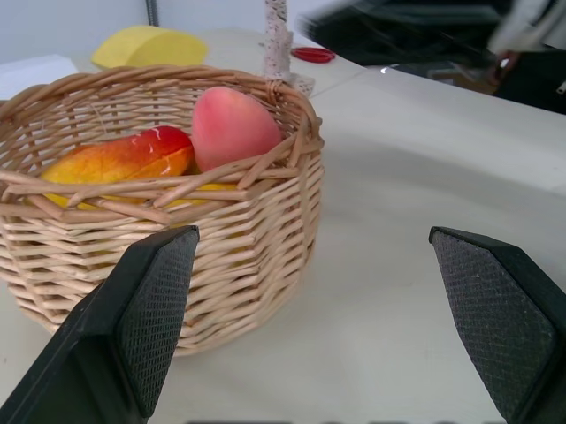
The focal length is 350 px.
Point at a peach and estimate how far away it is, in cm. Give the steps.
Pixel: (234, 128)
Endpoints: (192, 134), (267, 112)
Size in the image = sqrt((267 - 192)^2 + (134 - 112)^2) = 78 px
True size: about 5.1 cm
Distance = focal length * true size / size in the image = 350 * 5.1 / 78 = 22.9 cm
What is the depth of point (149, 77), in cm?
26.0
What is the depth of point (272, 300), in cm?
20.6
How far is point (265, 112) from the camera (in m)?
0.224
